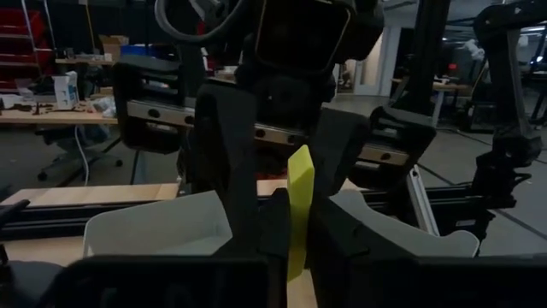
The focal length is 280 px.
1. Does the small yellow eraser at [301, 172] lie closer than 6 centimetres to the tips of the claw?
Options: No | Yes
Yes
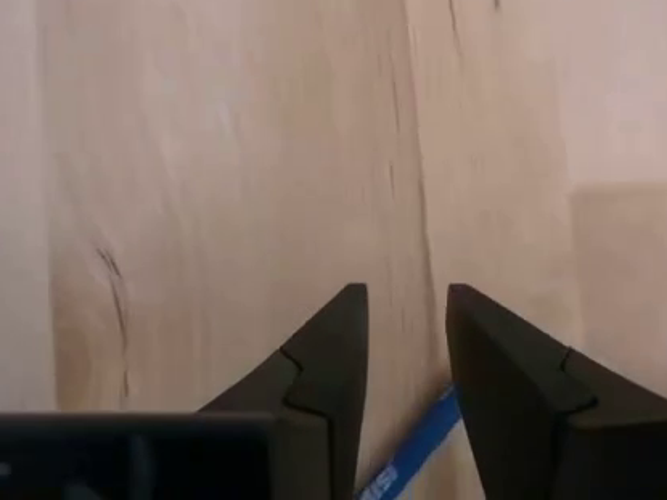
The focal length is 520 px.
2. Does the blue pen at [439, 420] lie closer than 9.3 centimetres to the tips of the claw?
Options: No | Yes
Yes
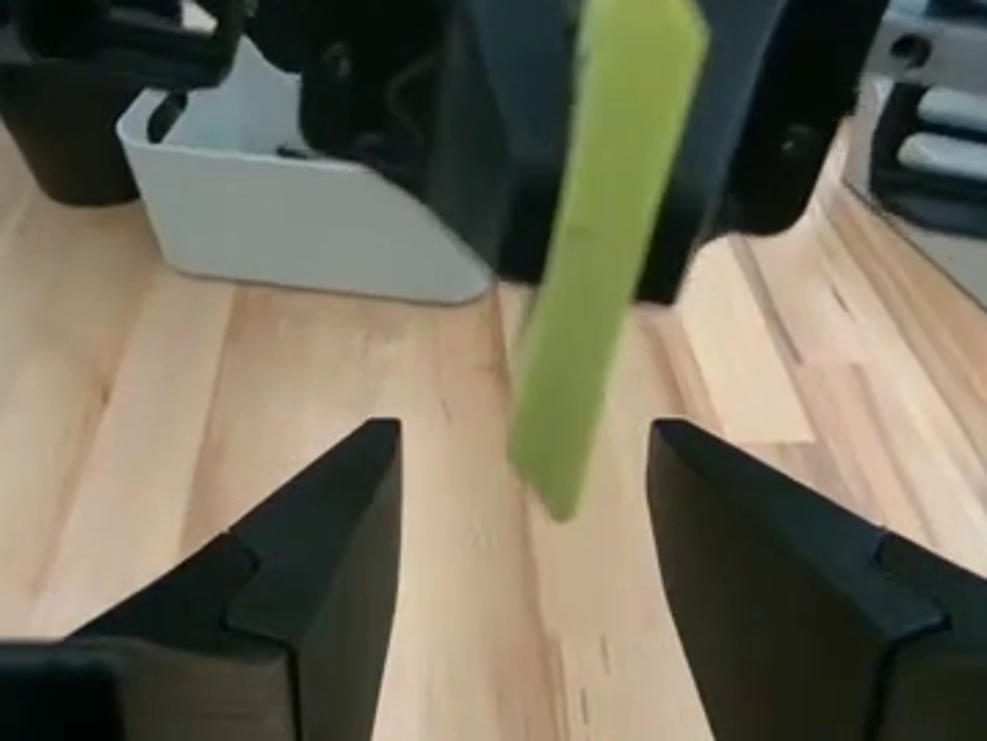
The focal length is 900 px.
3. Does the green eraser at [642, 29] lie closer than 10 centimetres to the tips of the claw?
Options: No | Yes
Yes
